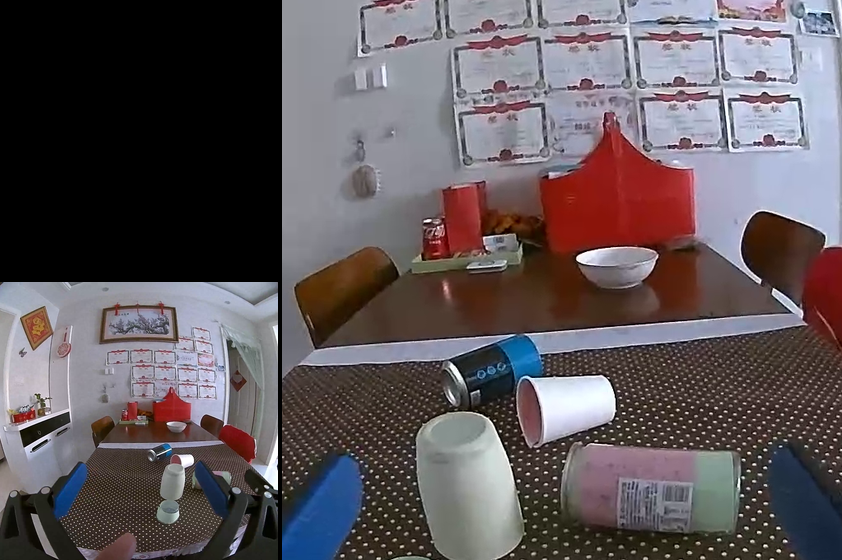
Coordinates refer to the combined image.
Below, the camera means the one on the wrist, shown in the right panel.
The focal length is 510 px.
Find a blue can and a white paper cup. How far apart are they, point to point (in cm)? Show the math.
Blue can: at (492, 369), depth ≈ 59.9 cm
White paper cup: at (566, 407), depth ≈ 50.5 cm
Difference across the image ≈ 9.2 cm
Depth difference = 59.9 − 50.5 = 9.4 cm
Total distance = √(difference across the image² + depth difference²) = √(9.2² + 9.4²) = 13.2 cm
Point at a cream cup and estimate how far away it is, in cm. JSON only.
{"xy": [469, 489], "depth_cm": 34.7}
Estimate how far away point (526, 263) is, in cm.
128.8
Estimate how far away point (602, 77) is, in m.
1.433
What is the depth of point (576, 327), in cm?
84.4
